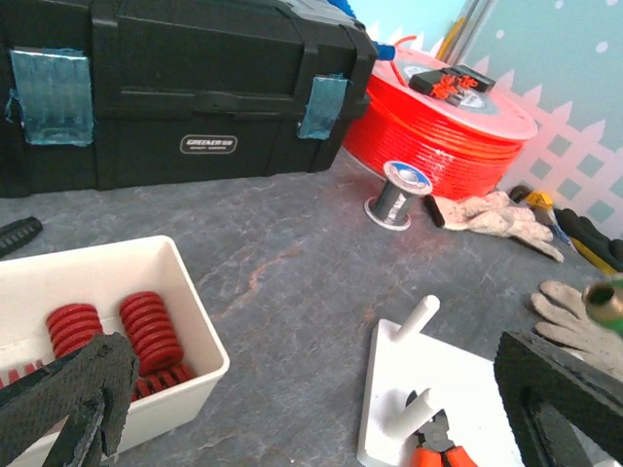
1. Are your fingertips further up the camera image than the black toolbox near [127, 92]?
no
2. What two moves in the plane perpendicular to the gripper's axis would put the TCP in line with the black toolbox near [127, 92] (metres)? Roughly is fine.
0.16 m to the left, 0.05 m up
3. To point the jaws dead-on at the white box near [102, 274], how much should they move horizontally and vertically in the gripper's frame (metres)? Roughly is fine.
0.15 m to the left, 0.06 m down
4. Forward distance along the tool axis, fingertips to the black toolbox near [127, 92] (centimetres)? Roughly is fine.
26 cm
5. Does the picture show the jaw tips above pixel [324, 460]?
yes
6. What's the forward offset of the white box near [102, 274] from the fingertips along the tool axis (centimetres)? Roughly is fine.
14 cm
